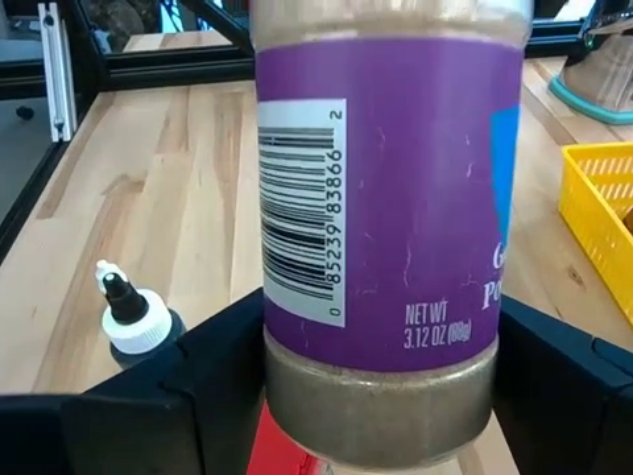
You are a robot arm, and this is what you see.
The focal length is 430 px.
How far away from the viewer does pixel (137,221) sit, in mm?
Roughly 384 mm

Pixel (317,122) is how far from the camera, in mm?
Roughly 61 mm

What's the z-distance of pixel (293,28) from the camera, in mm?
Roughly 60 mm

